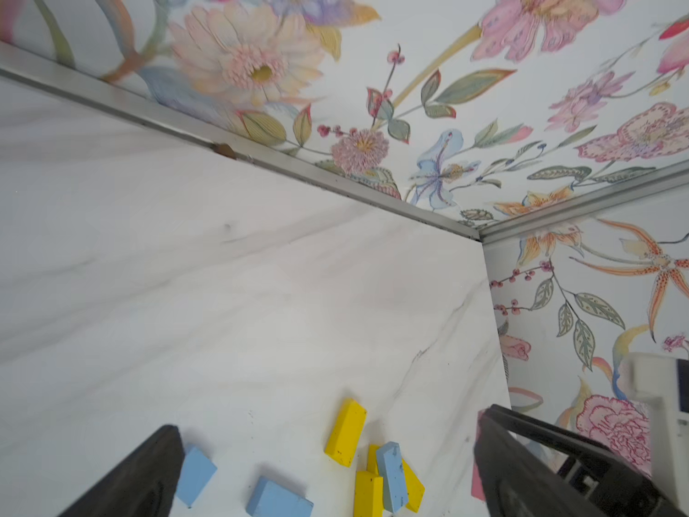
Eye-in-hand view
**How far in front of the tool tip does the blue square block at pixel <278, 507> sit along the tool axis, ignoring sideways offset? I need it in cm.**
About 9.6 cm

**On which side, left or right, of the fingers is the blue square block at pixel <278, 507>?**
Left

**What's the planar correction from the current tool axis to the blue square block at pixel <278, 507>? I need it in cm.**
4.8 cm to the left, then 21.9 cm down

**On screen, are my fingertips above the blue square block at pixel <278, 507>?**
Yes

